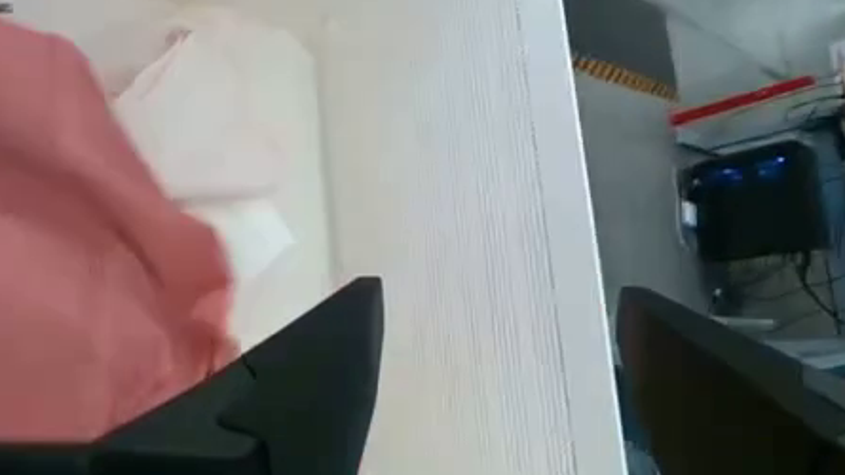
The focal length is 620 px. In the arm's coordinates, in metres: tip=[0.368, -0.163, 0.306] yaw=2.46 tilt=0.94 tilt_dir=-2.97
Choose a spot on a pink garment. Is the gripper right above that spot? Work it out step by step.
Pink garment: at (48, 375)
Going straight down, the gripper lands at: (82, 377)
Gap right in the picture ≈ -0.015 m
Gap up in the picture ≈ -0.001 m
Picture right, in the arm's axes = (cos(yaw), sin(yaw)) = (cos(2.46), sin(2.46)) = (-0.777, 0.630)
Picture up, in the arm's axes = (-sin(yaw), cos(yaw)) = (-0.630, -0.777)
Move = gap right × picture right + gap up × picture up = -0.015 × (-0.777, 0.630) + (-0.001) × (-0.630, -0.777) = (0.012, -0.009) m
Goal = tip + move = (0.368, -0.163) + (0.012, -0.009) = (0.380, -0.172) m
Length of the move = √(0.012² + (-0.009)²) = 0.015 m
Lined up (within 0.02 m)? 0.015 < 0.02, so yes
